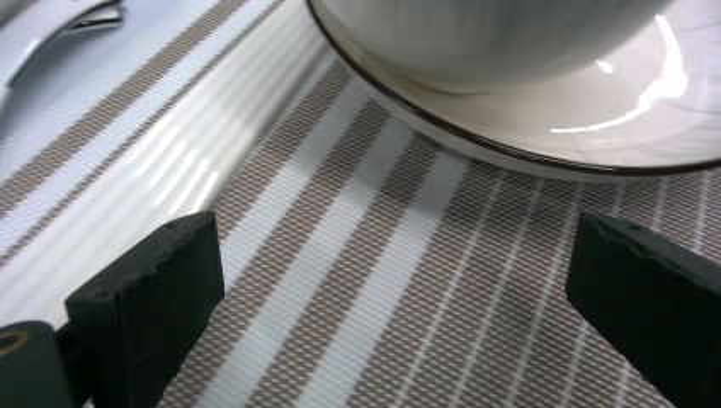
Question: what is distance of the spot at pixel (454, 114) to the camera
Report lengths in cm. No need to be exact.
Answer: ~13 cm.

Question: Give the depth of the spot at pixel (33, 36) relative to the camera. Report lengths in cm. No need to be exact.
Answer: ~14 cm.

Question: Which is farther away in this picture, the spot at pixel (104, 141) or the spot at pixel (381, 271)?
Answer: The spot at pixel (104, 141).

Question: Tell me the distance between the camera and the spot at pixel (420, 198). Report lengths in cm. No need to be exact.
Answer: ~12 cm.

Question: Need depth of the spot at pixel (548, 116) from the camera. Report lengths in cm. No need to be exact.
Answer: ~13 cm.

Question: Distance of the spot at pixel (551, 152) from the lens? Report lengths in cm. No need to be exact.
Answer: ~12 cm.

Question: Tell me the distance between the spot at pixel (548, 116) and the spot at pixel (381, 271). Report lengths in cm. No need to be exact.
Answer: ~8 cm.

